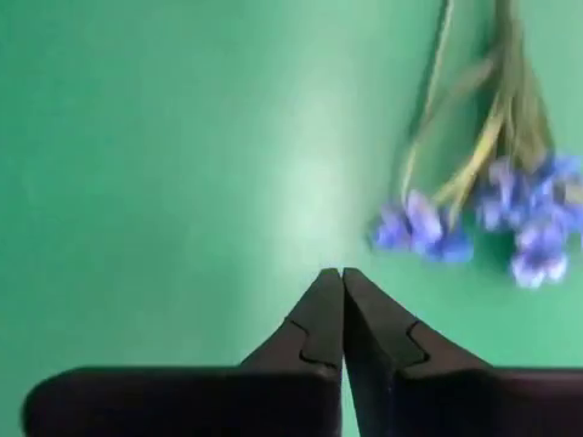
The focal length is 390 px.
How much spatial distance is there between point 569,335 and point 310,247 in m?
0.195

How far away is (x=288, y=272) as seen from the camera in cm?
23.0

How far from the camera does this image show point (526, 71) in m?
0.258

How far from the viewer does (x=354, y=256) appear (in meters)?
0.238

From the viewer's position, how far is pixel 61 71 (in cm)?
21.3

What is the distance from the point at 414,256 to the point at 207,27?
0.186 meters

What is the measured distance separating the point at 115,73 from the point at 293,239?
0.136 metres

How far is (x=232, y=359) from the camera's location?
0.731ft

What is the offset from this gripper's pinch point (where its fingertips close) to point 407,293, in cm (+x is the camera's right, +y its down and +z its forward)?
(5.9, 2.8, 13.4)

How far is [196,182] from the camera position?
0.732ft

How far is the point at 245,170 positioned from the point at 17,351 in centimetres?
15.3

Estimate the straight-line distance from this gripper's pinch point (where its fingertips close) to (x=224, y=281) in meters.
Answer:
0.128

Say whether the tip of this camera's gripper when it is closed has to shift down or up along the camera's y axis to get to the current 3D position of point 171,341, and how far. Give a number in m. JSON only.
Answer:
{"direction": "down", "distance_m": 0.049}

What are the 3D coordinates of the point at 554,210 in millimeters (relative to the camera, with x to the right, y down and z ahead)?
(163, -5, 235)

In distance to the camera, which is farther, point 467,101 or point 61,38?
point 467,101

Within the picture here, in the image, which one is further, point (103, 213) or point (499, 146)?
point (499, 146)

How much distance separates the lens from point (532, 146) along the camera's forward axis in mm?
239

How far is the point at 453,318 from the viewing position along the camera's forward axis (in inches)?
9.75

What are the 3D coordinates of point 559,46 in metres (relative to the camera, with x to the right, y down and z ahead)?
(0.191, -0.122, 0.269)

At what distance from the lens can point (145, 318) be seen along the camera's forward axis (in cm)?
21.6

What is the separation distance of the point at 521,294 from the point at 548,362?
52 millimetres

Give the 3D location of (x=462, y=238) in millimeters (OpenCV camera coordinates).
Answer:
(110, 13, 247)

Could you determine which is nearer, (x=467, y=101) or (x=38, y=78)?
(x=38, y=78)

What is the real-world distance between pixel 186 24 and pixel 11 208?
5.42 inches

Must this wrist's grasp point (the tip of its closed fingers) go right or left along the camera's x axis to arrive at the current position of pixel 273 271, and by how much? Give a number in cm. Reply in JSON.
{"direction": "left", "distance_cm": 2.4}
